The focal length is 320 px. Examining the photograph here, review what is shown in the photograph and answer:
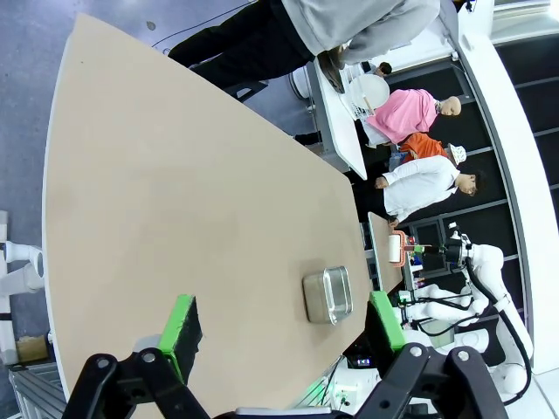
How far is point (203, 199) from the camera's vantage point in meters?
0.452

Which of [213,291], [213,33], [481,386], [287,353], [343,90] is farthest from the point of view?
[343,90]

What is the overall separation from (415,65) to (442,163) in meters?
2.777

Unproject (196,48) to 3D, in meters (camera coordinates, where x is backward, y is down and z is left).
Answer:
(-1.324, -0.784, 0.390)

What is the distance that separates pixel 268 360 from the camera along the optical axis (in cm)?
49.5

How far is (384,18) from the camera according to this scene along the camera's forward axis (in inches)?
40.02

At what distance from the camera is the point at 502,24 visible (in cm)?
323.4

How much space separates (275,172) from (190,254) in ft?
1.099

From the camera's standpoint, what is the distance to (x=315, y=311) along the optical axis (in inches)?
25.56

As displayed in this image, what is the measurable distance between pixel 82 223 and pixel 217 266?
21.3cm

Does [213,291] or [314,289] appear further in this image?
[314,289]

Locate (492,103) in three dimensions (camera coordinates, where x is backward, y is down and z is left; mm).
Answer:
(-3542, -1554, -2990)

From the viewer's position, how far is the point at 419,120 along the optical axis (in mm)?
2507

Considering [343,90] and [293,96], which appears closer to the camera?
[343,90]

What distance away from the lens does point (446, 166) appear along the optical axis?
218.3cm

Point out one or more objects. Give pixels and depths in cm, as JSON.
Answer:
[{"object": "small silver pan", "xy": [327, 296], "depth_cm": 64.2}]

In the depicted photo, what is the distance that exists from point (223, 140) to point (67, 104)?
0.288 m

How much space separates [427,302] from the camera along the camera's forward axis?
2.010 meters
